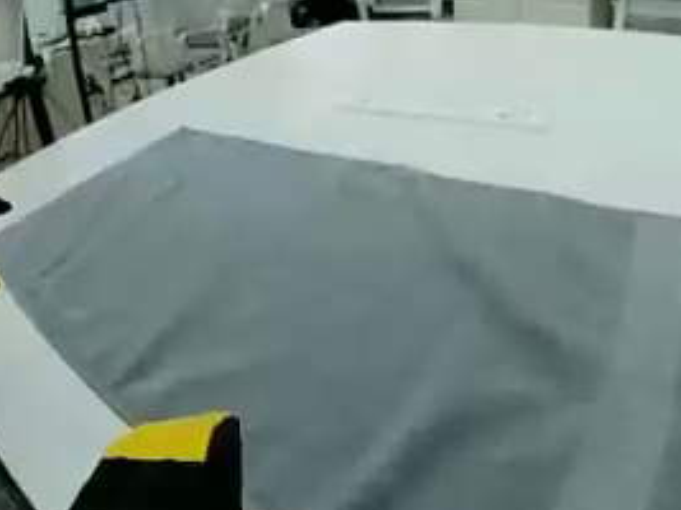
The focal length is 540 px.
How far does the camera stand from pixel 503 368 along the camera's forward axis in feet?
0.935

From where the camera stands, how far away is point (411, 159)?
53.5cm

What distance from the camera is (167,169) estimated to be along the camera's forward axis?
0.618 meters

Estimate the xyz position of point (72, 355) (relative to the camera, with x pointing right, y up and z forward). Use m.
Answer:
(-0.200, -0.077, 0.357)

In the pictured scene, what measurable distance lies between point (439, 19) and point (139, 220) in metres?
2.786

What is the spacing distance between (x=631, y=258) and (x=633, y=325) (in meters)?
0.072

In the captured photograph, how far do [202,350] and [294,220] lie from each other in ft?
0.526

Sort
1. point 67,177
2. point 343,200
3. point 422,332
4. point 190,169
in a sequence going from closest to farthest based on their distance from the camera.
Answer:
point 422,332 < point 343,200 < point 190,169 < point 67,177

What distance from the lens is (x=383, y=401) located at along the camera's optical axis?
28.4 cm

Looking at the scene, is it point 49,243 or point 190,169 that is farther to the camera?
point 190,169

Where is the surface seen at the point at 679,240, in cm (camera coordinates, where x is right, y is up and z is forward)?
(24.4, 0.5, 33.9)

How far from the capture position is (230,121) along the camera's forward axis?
741mm

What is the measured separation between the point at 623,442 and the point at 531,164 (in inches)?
12.70

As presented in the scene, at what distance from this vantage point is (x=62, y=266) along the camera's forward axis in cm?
46.6

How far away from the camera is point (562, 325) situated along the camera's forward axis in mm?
301

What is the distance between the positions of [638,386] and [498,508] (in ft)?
0.339

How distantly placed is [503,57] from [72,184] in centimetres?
70.3

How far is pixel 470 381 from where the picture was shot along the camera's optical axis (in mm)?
282

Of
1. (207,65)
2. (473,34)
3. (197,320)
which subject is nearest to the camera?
(197,320)

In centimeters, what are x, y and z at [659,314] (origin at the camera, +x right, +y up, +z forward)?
(18.9, -4.1, 28.6)

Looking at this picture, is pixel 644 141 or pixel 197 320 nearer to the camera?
pixel 197 320

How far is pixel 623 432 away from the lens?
22.9 cm

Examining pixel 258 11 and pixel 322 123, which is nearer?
pixel 322 123
